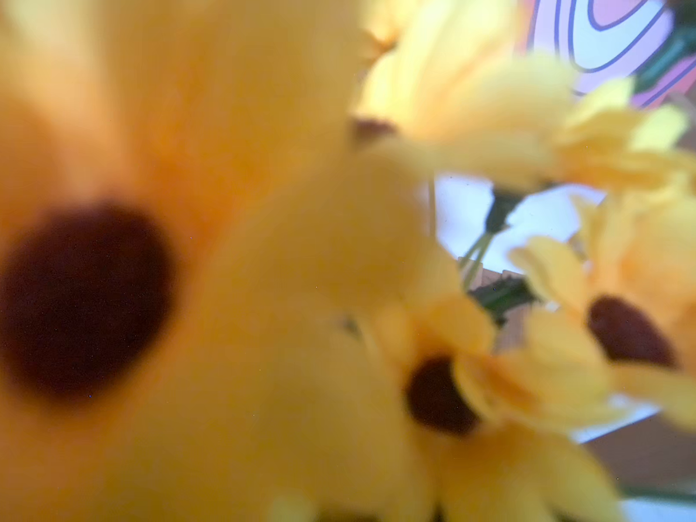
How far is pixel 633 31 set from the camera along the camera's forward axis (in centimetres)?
31.1

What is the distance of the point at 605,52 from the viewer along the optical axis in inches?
12.92

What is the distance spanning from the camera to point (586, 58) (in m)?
0.34

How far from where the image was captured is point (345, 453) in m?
0.06

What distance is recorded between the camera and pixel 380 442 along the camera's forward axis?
8.2 cm

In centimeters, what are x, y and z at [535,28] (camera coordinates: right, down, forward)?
(21.6, -25.0, 34.0)

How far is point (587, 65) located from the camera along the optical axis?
0.34 meters

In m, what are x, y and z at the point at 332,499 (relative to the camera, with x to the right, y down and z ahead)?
(-0.003, 0.041, 0.054)

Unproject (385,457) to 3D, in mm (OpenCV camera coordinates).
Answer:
(9, 46, 74)

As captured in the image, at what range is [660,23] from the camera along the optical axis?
0.30 m

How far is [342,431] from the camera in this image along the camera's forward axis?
73 mm

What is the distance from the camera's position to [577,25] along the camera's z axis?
0.32 m
